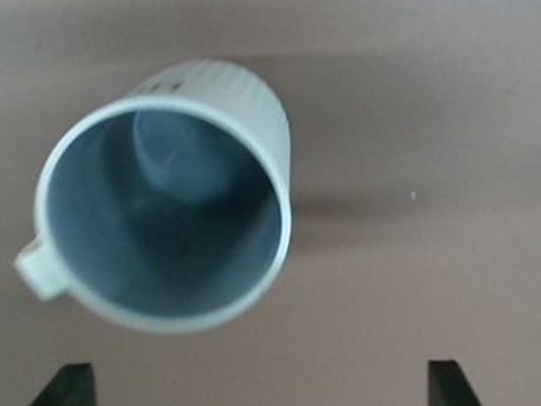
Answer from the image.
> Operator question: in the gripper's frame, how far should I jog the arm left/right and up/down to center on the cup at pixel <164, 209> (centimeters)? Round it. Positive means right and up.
[-5, 2]
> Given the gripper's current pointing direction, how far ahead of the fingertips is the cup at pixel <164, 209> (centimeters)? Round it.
12
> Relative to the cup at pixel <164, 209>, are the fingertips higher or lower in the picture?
lower
